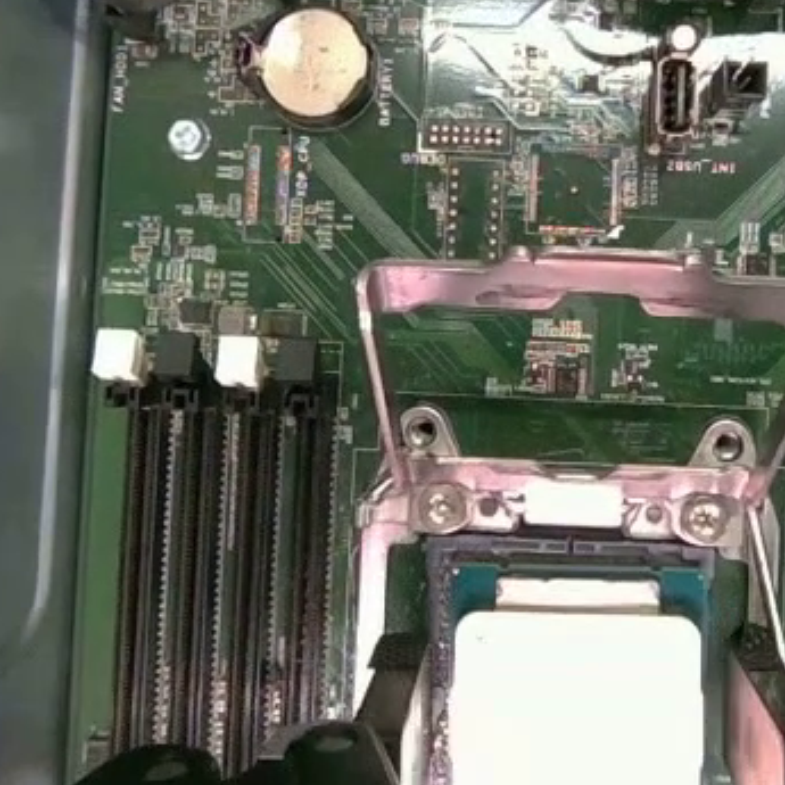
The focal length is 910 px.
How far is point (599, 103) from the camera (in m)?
0.168
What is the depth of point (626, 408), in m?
0.166
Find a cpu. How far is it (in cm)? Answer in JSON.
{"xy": [576, 701], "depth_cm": 15.0}
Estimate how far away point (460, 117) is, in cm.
16.9
